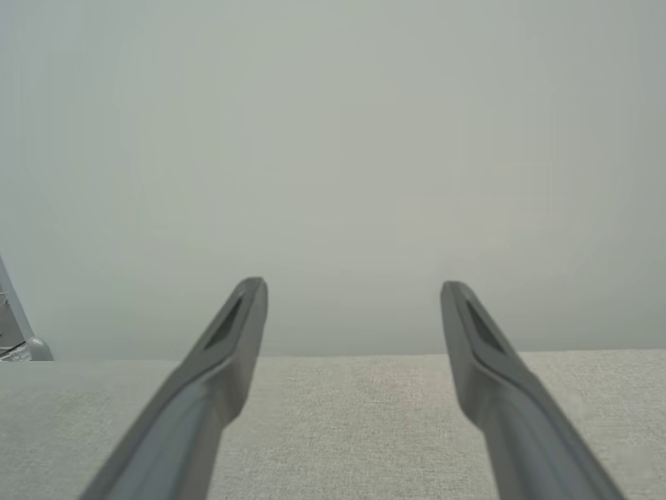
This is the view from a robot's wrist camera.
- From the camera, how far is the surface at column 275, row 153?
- ~22.0 in
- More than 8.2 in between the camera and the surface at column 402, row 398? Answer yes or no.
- yes
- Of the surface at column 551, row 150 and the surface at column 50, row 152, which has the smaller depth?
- the surface at column 551, row 150
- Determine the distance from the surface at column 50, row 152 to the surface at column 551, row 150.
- ~26.3 in
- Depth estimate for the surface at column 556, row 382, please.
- ~14.6 in
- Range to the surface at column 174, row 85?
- ~21.7 in
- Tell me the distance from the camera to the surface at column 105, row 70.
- ~22.1 in
